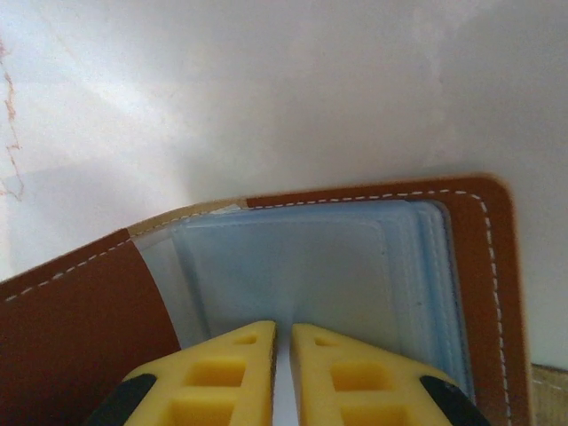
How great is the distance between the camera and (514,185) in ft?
0.199

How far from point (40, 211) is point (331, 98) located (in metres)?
0.149

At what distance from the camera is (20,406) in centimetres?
6.2

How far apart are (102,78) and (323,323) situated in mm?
97

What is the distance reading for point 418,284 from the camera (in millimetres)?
64

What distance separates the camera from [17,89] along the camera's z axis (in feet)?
0.441

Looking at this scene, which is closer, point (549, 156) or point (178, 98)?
point (549, 156)

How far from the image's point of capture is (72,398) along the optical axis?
0.068 m

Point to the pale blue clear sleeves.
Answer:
(302, 266)

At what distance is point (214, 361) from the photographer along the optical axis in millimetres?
71

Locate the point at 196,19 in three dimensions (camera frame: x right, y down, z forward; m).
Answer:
(-0.021, -0.046, 0.083)

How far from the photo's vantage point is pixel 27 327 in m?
0.064

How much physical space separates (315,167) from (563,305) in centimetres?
5.4

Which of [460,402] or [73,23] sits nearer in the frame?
[460,402]

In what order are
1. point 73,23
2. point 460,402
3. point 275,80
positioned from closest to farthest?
point 460,402
point 275,80
point 73,23

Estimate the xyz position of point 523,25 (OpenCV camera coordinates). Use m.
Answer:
(0.037, -0.029, 0.053)

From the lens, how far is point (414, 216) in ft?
0.203
